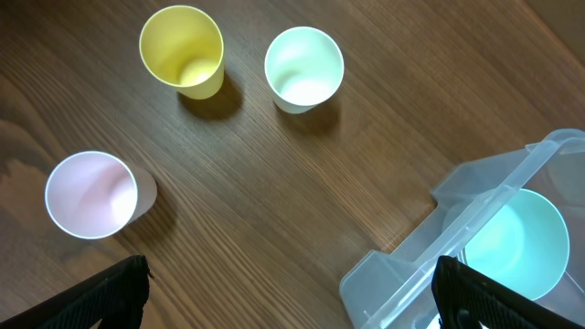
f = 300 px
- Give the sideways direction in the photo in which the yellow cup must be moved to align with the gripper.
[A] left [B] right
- B
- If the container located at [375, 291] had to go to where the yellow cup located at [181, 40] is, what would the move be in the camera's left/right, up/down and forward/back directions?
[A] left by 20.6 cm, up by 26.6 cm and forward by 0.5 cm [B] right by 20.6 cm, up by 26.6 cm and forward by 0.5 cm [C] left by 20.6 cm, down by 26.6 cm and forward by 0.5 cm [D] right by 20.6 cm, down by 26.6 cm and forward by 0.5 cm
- A
